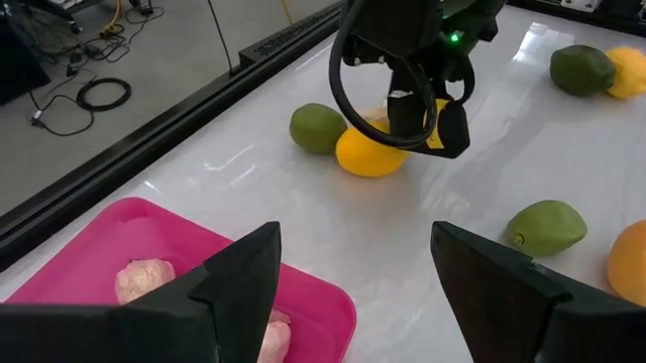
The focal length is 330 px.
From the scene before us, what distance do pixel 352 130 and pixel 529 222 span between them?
16.8 cm

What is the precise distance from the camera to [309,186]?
323 mm

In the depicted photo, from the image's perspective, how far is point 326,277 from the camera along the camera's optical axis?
0.264 m

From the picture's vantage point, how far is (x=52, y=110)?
1.689 meters

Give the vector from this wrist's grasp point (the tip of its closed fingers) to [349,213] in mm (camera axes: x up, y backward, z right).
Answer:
(-7, -193, 12)

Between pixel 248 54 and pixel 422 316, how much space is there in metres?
0.947

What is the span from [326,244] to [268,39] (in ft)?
3.116

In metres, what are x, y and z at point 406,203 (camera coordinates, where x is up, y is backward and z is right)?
(-0.017, -0.310, 0.076)

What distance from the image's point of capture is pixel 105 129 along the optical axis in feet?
5.242

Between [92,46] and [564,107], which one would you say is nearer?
[564,107]

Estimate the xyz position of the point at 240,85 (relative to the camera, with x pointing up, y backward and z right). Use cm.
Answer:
(12.3, -40.2, -10.5)

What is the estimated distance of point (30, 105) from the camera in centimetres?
171.1

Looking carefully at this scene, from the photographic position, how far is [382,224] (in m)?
0.296

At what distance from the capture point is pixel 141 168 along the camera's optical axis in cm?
33.4

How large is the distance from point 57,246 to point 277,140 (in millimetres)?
222

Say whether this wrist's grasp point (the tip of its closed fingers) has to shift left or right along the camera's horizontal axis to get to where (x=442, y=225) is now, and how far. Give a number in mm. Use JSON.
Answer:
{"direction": "right", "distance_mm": 26}

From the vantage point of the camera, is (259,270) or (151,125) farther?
(151,125)

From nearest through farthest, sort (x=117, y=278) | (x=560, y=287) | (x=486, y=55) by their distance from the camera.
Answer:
(x=560, y=287) < (x=117, y=278) < (x=486, y=55)

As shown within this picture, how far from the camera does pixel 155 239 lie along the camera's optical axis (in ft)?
0.815

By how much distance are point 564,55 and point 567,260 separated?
0.910 feet

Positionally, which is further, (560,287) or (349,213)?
(349,213)

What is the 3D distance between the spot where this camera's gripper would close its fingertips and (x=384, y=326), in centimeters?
16.0

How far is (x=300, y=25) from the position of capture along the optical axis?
108.0cm

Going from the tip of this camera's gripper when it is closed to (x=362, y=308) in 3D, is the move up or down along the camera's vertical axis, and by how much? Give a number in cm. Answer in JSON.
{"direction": "down", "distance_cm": 7.5}

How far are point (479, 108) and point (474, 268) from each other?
37.2cm

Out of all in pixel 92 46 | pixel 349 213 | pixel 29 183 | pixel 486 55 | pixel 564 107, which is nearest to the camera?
pixel 349 213

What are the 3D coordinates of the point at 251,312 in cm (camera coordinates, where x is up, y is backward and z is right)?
(-3.1, -7.9, -1.8)
